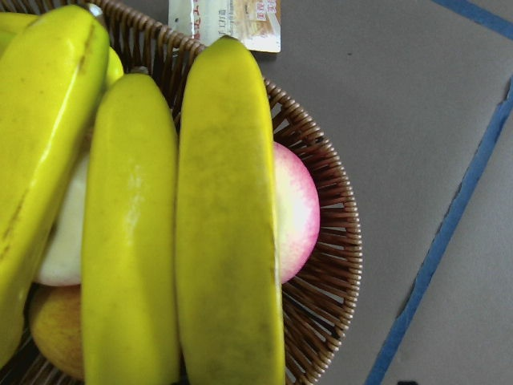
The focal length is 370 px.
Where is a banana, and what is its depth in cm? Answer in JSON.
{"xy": [228, 289], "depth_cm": 12.7}
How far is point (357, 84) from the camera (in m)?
0.246
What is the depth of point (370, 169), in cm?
24.8
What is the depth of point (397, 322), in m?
0.251
